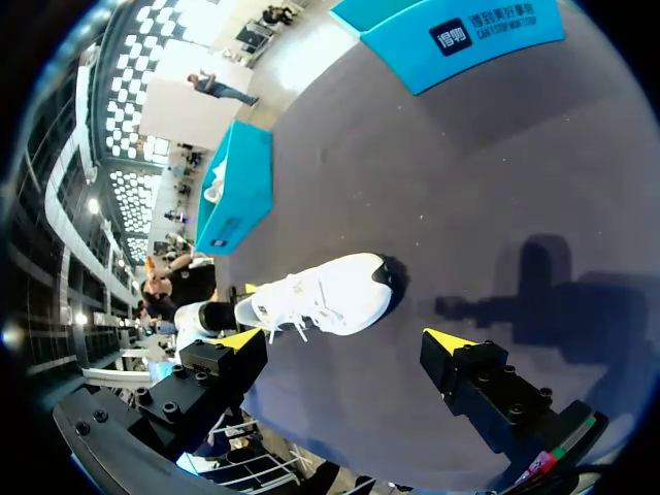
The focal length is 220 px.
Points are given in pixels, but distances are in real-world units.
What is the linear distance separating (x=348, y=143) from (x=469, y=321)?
0.343m

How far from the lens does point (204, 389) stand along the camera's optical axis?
0.163 feet

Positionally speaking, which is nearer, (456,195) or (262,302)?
(456,195)

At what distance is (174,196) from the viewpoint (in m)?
5.817

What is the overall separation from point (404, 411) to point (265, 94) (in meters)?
4.666

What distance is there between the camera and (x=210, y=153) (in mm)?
5267

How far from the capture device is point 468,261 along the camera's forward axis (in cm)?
21.7

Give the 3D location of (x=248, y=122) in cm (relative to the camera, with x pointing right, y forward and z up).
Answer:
(-194.9, 348.2, 265.1)

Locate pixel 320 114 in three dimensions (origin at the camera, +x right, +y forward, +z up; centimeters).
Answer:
(-5.7, 43.3, 32.5)

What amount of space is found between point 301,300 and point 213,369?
21.5 cm

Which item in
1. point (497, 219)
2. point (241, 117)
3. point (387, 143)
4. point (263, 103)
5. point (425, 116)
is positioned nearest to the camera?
point (497, 219)

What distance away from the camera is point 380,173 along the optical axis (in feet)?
1.015

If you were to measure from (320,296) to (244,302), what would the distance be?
184 mm

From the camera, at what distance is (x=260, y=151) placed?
0.549m

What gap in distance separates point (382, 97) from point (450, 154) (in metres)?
0.185

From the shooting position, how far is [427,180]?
25.7 cm

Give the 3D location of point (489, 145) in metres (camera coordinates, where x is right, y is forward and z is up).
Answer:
(0.177, 0.198, 0.132)

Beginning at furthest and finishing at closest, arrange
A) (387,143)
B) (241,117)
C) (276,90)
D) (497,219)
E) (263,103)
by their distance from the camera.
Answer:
1. (241,117)
2. (263,103)
3. (276,90)
4. (387,143)
5. (497,219)

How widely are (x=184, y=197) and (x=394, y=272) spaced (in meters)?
8.542

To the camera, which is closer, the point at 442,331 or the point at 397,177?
the point at 442,331

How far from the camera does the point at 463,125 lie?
0.219 meters

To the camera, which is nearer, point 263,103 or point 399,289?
point 399,289

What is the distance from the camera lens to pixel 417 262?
0.262 metres
